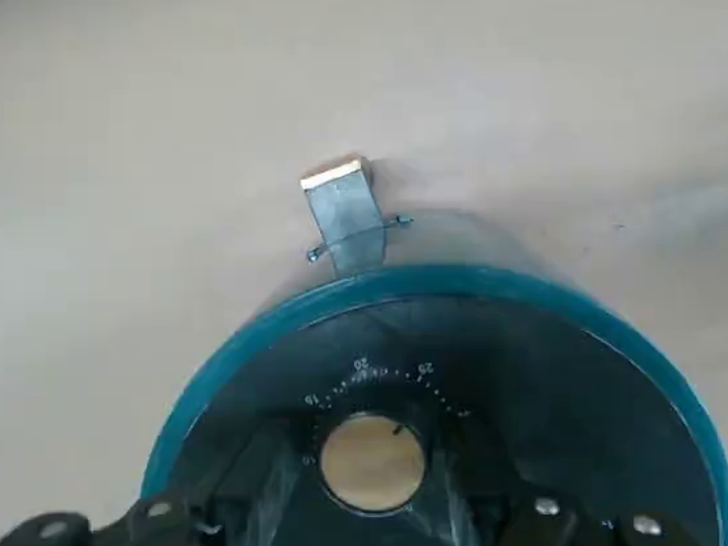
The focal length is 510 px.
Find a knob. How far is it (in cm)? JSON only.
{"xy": [371, 457], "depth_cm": 14.4}
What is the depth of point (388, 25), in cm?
39.1
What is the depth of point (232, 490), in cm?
10.5
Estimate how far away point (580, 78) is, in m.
0.396
